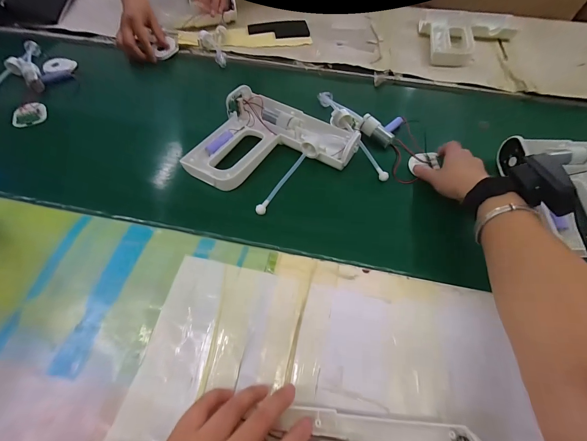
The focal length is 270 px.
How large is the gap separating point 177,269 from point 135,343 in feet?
0.27

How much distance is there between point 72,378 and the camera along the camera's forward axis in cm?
25.7

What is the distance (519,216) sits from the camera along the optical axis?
0.25 meters

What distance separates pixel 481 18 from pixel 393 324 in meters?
0.72

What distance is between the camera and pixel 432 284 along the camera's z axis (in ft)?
1.01

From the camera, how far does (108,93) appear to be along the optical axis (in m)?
0.65

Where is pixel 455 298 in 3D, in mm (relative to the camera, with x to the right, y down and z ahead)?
(176, 85, 294)

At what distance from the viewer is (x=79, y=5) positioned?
0.67m

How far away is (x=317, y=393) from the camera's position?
25.5 cm

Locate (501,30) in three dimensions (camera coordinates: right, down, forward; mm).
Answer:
(459, -418, 596)

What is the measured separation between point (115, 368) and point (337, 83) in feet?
1.87

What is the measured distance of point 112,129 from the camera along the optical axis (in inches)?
26.55

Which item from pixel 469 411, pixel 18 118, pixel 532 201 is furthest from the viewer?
pixel 18 118

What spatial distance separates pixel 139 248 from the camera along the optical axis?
0.32 m

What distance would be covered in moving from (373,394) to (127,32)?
715 millimetres

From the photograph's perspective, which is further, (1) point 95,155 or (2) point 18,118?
(1) point 95,155

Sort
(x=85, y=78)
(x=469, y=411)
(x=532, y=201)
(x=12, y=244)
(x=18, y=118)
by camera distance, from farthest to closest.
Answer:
1. (x=85, y=78)
2. (x=18, y=118)
3. (x=12, y=244)
4. (x=532, y=201)
5. (x=469, y=411)

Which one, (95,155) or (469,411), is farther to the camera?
(95,155)

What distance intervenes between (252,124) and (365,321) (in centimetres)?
34.9

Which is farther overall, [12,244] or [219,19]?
[219,19]

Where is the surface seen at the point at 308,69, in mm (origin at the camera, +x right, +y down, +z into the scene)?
(30, -306, 547)

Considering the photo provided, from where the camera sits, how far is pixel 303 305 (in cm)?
29.5

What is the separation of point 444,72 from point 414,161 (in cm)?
26.2
